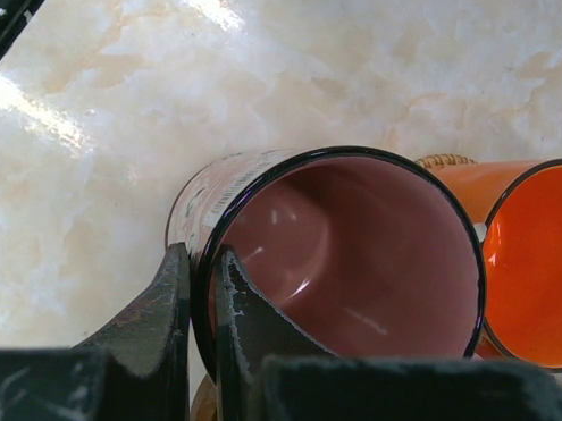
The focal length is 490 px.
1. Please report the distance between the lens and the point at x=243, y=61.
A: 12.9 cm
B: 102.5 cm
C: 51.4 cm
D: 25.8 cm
D: 25.8 cm
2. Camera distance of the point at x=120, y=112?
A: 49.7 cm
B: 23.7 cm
B: 23.7 cm
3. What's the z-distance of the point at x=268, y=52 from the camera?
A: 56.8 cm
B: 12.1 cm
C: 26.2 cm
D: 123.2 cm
C: 26.2 cm
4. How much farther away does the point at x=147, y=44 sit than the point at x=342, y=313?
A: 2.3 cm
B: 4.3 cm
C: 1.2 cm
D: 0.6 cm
B: 4.3 cm
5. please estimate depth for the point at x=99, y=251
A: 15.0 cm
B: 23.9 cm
B: 23.9 cm
